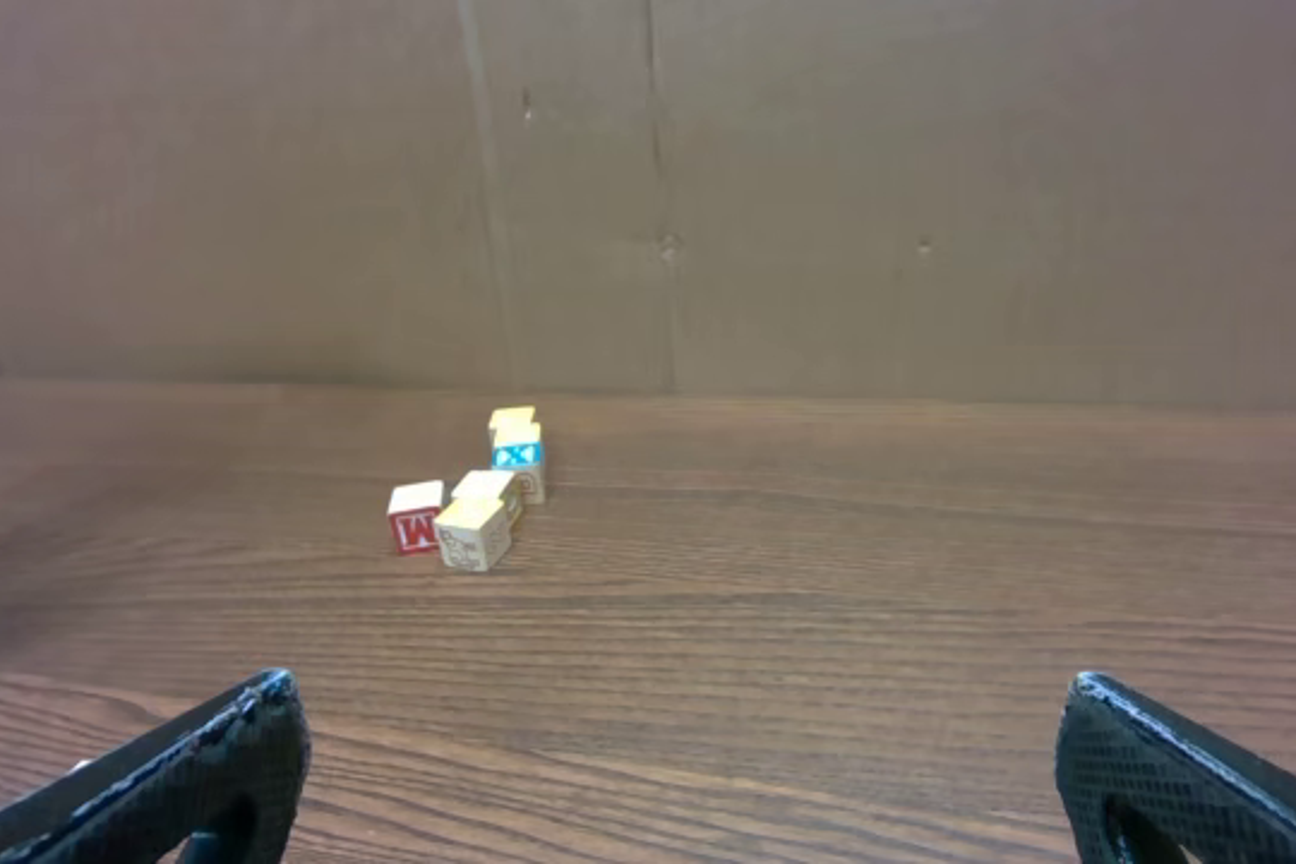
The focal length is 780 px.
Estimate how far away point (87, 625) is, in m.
0.423
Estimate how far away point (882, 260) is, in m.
0.577
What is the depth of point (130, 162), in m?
0.700
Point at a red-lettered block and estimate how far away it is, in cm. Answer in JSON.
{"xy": [416, 514], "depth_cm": 45.5}
